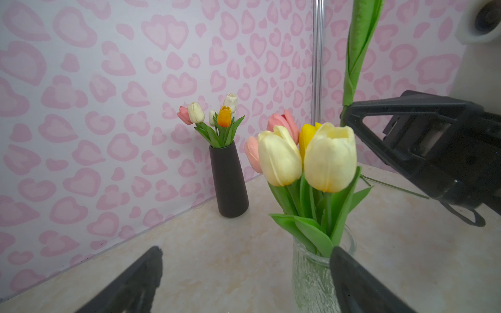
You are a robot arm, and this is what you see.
### Sorting by position in the frame with the lowest in the image listed first, which of the green leaf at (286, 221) or the yellow-cream tulip at (277, 148) comes first?
the green leaf

### A tool is carried from the black vase straight over to the yellow tulip at (331, 150). Does it head right or left in the picture?
right

### The arm sets a ruler down so it separates the yellow tulip at (331, 150) from the black vase. Which side of the ruler is the yellow tulip at (331, 150) on in the image, left or right?
right

### Taking image rows numbered from the bottom, is the row of the green leaf minus the row of the yellow-cream tulip at (277, 148) positive or negative?
negative

